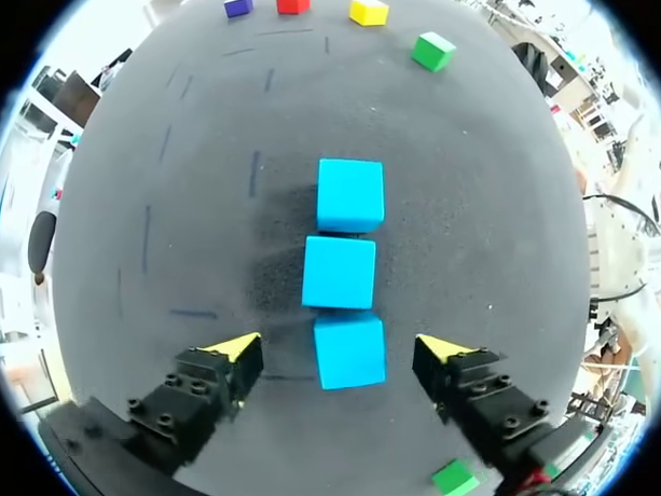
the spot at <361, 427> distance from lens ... 0.112 meters
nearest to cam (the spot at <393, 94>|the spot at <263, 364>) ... the spot at <263, 364>
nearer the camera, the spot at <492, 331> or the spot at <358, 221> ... the spot at <358, 221>
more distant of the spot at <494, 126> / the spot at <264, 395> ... the spot at <494, 126>
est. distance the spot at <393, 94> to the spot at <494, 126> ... 0.103 meters
